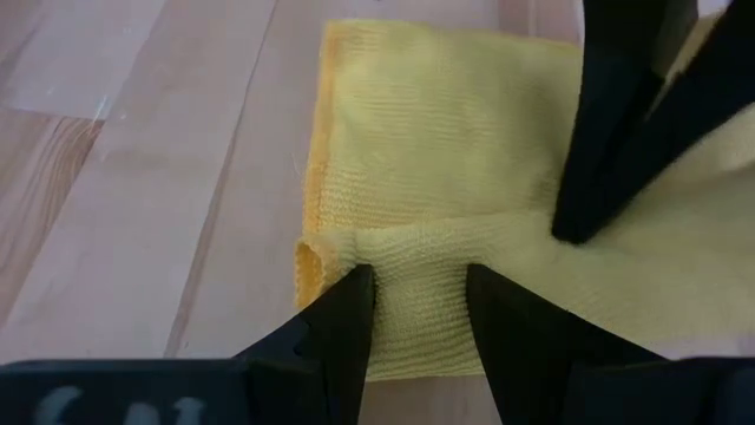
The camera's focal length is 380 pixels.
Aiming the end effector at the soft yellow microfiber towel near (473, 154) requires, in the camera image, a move up.
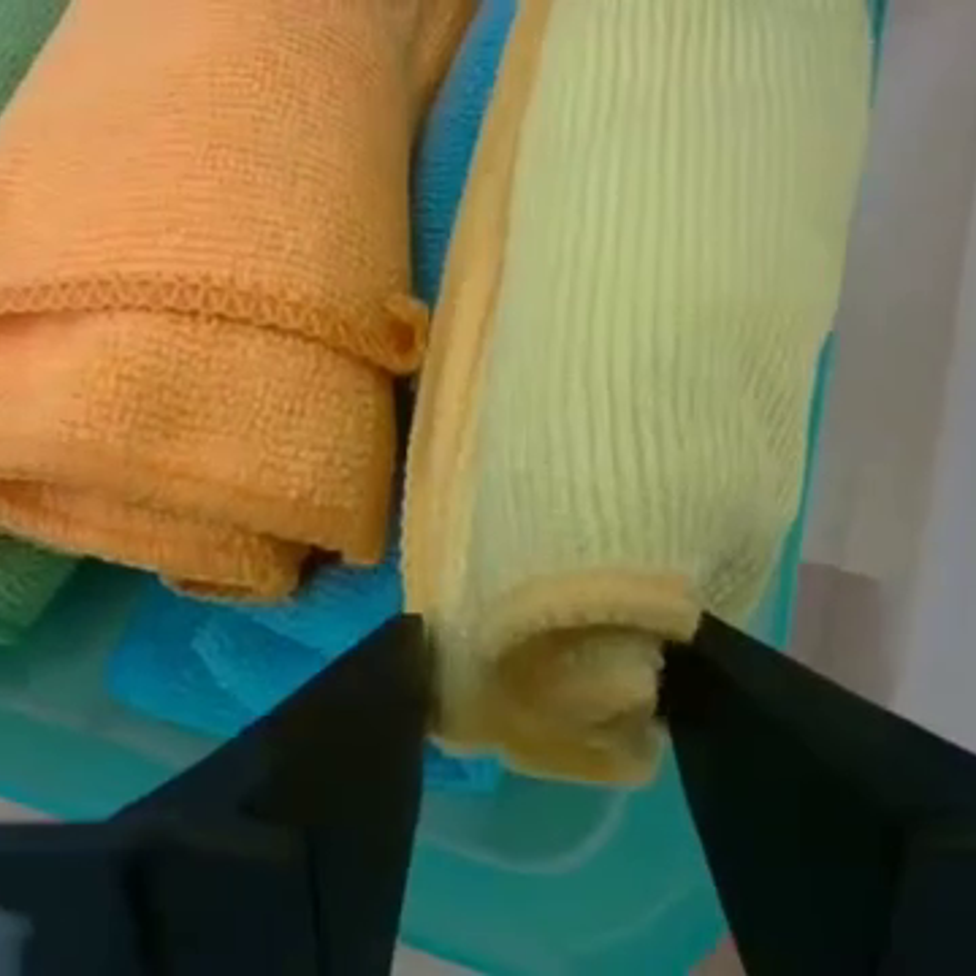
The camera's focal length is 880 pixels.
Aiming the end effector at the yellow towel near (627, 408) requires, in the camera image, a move up.
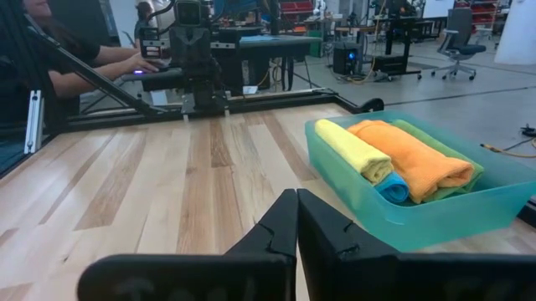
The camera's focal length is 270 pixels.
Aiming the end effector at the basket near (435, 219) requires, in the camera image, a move down.
